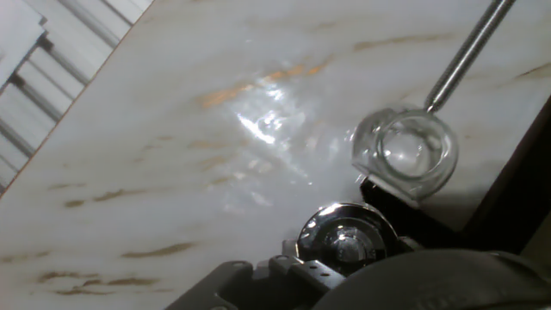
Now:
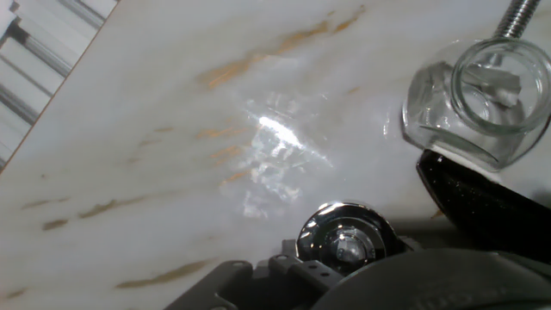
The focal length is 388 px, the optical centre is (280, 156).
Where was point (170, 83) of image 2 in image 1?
[172, 100]
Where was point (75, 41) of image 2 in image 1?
[95, 56]
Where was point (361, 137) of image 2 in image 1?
[320, 159]
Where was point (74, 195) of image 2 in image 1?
[89, 182]
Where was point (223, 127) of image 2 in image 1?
[212, 140]
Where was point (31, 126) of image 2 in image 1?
[56, 123]
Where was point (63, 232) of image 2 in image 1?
[79, 211]
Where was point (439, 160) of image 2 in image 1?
[374, 187]
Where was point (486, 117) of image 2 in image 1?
[416, 157]
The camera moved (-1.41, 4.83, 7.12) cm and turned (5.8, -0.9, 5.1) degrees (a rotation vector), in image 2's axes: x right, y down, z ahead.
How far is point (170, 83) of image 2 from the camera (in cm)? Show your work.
In image 1: (172, 100)
Lens distortion: small
Without the rotation = (172, 100) rotated by (-5.8, 0.9, -5.1) degrees = (177, 149)
Shift in y = 149 - 83 = 66 px
Pixels from centre = 149 - 156 = -7 px
Depth = (focal length * move down - pixels from centre * move ahead) / shift = (388 * 4.83 - (-7) * 7.12) / 66 = (1874.04 - (-49.84)) / 66 = 1923.88 / 66 = 29.1 cm
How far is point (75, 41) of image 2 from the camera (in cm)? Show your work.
In image 1: (95, 56)
Lens distortion: small
Without the rotation = (95, 56) rotated by (-5.8, 0.9, -5.1) degrees = (100, 113)
Shift in y = 113 - 41 = 72 px
Pixels from centre = 113 - 156 = -43 px
Depth = (focal length * move down - pixels from centre * move ahead) / shift = (388 * 4.83 - (-43) * 7.12) / 72 = (1874.04 - (-306.16)) / 72 = 2180.2 / 72 = 30.3 cm
